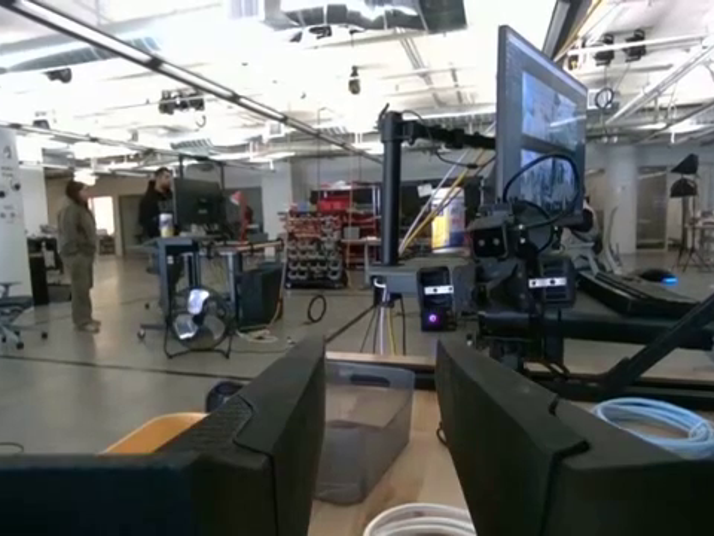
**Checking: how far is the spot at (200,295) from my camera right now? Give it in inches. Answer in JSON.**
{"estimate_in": 143.5}

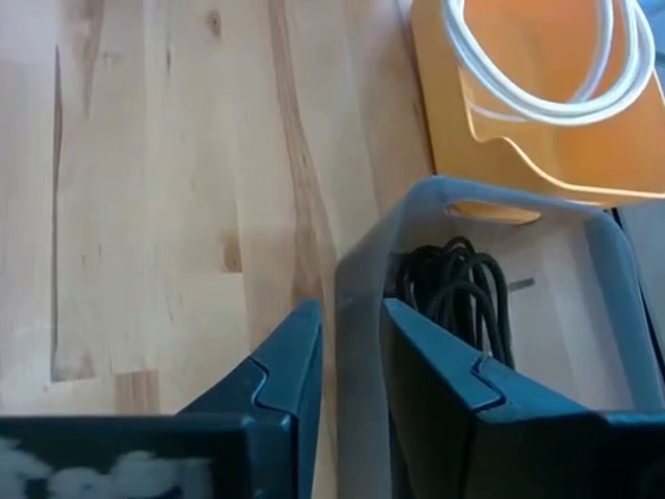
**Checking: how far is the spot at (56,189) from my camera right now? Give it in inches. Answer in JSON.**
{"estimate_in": 8.2}

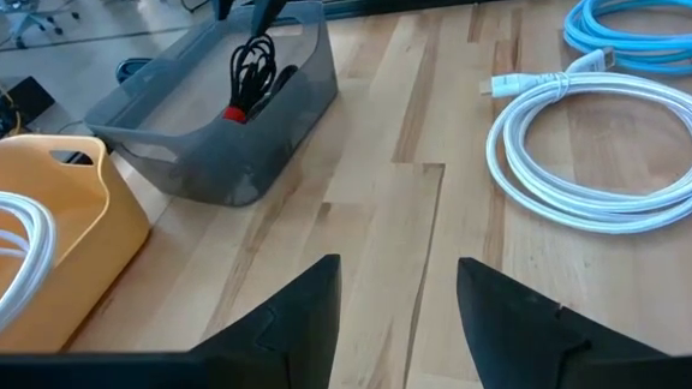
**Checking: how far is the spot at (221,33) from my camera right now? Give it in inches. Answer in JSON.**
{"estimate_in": 17.3}

